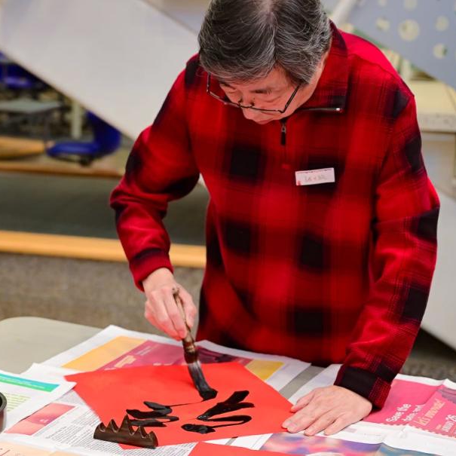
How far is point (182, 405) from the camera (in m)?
1.27
